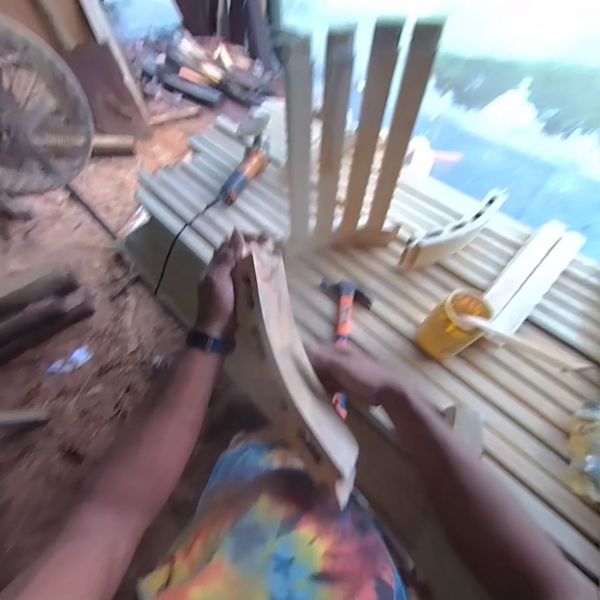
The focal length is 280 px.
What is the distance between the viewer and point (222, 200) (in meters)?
0.83

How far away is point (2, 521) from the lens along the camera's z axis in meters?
1.12

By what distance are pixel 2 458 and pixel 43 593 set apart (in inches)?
64.81

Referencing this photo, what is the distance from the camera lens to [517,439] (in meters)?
0.53

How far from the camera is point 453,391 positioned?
0.58m

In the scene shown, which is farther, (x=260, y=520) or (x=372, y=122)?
(x=372, y=122)

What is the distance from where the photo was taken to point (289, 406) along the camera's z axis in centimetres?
34.3

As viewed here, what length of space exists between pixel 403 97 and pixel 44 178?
152.3 centimetres

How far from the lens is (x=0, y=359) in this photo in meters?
1.48

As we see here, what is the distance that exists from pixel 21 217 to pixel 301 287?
2.49 metres

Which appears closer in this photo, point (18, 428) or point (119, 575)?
point (119, 575)

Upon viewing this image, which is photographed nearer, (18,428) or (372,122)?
(372,122)

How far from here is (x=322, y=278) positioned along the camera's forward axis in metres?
0.69

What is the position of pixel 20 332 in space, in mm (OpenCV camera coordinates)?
(-1529, 179, 1515)

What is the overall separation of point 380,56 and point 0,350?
2.09m

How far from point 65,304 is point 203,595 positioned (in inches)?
75.60

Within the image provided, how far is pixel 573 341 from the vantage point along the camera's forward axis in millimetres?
632

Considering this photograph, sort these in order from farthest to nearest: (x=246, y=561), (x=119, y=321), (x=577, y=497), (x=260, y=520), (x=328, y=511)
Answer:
(x=119, y=321)
(x=577, y=497)
(x=328, y=511)
(x=260, y=520)
(x=246, y=561)

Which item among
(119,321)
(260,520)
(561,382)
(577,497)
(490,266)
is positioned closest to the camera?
(260,520)

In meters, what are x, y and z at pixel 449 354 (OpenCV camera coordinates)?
(0.321, 0.118, 0.596)

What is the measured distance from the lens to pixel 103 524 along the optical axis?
28.4cm

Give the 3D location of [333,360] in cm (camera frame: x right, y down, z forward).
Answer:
(4.4, 8.0, 36.8)

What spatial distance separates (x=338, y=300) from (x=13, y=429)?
1.72 metres
